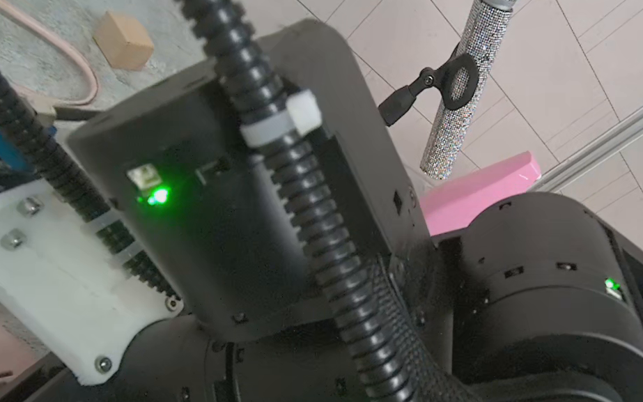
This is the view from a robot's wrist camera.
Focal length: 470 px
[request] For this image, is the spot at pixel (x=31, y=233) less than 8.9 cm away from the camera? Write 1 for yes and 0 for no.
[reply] 0
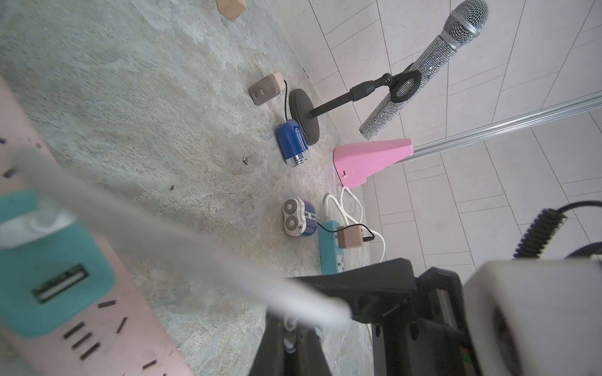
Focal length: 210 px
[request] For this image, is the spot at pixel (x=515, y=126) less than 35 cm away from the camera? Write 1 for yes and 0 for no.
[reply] 0
